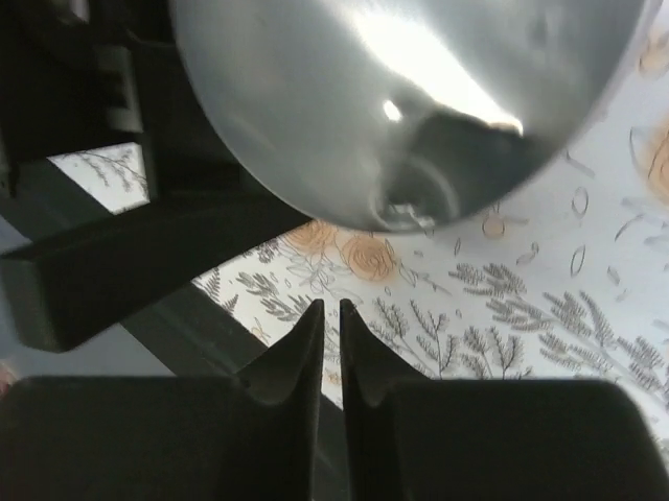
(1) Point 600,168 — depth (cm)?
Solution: 14.6
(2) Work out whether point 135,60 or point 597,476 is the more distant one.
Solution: point 135,60
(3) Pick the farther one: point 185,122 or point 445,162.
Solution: point 185,122
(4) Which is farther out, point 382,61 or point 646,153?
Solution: point 646,153
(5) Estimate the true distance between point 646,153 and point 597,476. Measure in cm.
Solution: 14.8
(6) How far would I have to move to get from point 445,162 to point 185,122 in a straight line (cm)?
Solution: 8.7
